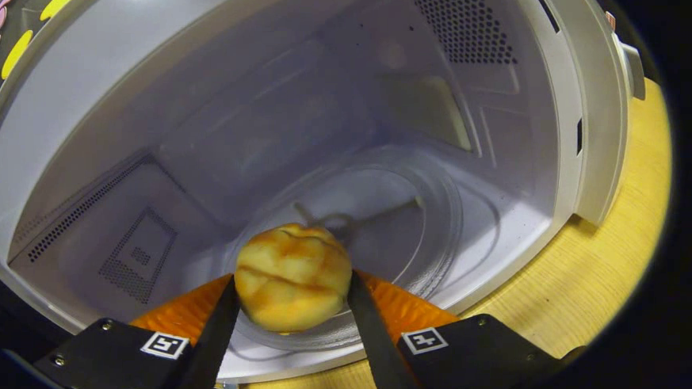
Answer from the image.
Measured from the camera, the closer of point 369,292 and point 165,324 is point 165,324.
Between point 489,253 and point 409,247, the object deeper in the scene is point 409,247.
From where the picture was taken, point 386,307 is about 4in away.
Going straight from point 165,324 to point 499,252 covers 6in.
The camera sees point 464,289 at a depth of 5in.
